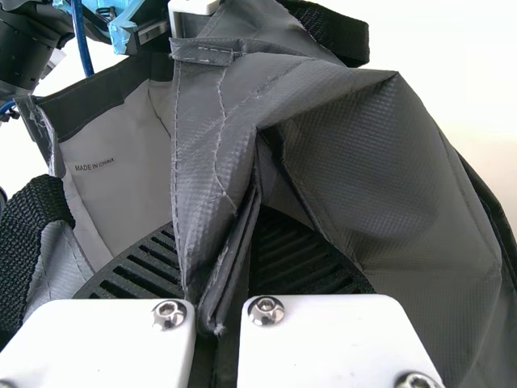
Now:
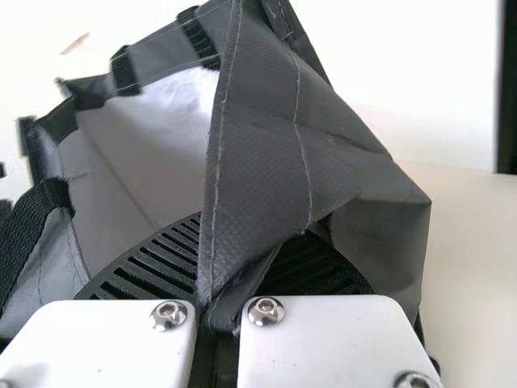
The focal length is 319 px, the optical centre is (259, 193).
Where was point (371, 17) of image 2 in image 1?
out of view
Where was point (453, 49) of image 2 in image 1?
out of view
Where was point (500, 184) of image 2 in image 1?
out of view
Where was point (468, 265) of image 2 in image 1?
out of view
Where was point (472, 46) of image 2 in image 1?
out of view
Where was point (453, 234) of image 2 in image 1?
out of view
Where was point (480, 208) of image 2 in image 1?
out of view
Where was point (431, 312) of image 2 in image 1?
out of view
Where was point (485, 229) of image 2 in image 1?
out of view
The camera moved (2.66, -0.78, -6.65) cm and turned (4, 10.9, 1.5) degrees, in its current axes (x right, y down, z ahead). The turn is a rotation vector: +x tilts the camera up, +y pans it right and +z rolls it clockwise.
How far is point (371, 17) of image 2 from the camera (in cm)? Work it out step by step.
In image 1: out of view, so can't triangulate
Depth ≈ 35.1 cm
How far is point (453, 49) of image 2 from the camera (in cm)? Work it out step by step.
In image 1: out of view, so can't triangulate
Depth ≈ 33.0 cm
